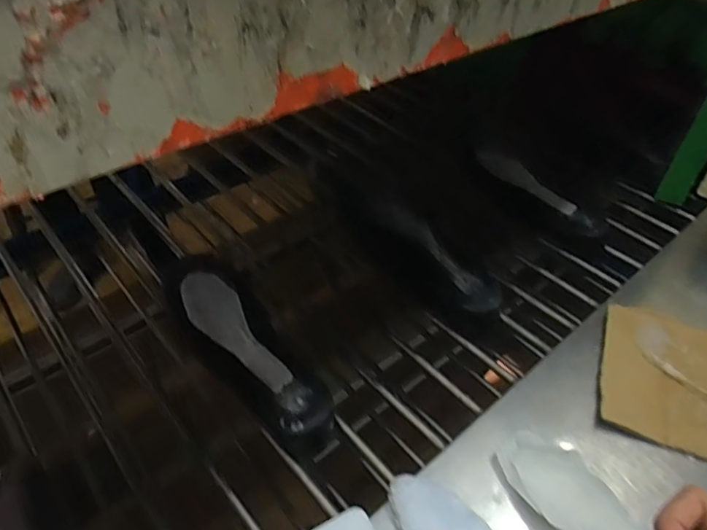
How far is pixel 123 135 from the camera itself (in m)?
0.194

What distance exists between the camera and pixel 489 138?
3.852ft

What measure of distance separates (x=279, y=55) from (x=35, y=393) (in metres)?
0.831

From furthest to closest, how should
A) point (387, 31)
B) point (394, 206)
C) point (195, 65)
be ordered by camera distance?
1. point (394, 206)
2. point (387, 31)
3. point (195, 65)

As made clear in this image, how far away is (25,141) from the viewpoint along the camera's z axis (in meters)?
0.173

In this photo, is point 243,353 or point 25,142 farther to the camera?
point 243,353

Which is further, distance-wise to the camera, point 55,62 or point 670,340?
point 670,340

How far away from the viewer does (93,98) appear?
180 mm

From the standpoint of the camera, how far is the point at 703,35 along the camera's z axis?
0.758 metres

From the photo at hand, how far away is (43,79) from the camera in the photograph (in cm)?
16.7

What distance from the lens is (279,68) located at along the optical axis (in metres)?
0.221

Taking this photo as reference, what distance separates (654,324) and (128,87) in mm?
642

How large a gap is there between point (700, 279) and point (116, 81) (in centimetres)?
88.0

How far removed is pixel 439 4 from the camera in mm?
262

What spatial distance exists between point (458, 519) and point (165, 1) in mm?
437

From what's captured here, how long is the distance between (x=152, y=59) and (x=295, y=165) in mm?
781

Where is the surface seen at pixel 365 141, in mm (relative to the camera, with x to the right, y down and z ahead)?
(24, -247, 1055)

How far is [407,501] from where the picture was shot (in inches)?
18.40

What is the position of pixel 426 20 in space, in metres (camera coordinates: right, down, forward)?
(0.037, -0.123, 0.262)

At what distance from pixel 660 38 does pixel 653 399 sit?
594 mm

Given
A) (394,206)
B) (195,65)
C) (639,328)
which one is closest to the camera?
(195,65)

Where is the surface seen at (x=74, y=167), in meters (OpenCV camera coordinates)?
(-0.097, -0.034, 0.188)

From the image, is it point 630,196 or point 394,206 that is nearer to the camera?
point 394,206
